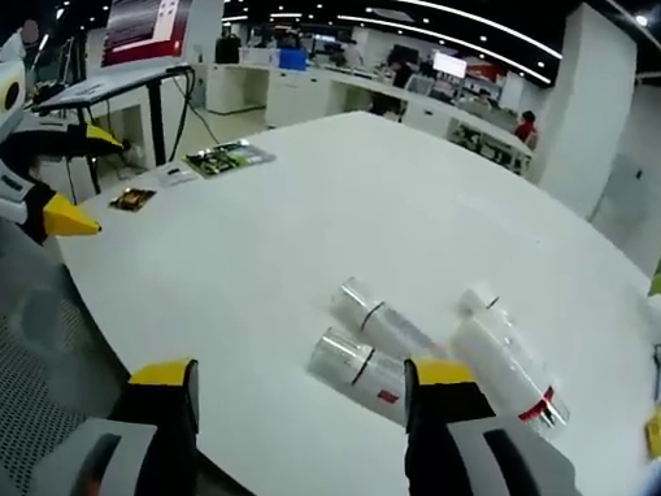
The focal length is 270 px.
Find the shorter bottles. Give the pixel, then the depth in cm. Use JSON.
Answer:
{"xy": [353, 365], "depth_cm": 19.3}

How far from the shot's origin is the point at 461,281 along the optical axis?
1.091ft

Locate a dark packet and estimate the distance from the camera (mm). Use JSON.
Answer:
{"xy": [222, 157], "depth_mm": 480}

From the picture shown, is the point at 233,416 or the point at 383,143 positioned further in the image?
the point at 383,143

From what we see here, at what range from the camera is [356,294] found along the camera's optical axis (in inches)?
9.92

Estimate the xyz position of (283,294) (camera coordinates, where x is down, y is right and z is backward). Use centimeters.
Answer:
(4.6, -4.6, -26.6)

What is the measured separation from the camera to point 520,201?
2.098 feet

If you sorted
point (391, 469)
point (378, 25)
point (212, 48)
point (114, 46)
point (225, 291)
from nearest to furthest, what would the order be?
1. point (391, 469)
2. point (225, 291)
3. point (114, 46)
4. point (212, 48)
5. point (378, 25)

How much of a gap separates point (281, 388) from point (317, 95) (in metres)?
2.76

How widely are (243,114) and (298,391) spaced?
3788 mm

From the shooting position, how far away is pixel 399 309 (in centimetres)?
27.8

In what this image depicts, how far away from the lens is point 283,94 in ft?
8.40

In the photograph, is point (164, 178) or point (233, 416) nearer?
point (233, 416)

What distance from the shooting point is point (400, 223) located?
407 mm

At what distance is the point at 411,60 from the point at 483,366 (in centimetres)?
569.3

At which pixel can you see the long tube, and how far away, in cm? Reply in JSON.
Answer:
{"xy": [508, 357], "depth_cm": 20.0}

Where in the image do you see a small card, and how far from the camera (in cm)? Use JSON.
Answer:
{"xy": [134, 199], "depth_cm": 33.7}

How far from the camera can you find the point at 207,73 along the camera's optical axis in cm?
293.6

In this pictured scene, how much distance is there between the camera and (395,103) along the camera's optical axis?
3477 millimetres

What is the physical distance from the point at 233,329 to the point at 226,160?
361 millimetres

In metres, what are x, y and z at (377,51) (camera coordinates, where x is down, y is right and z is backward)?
(-4.230, 1.136, -4.783)
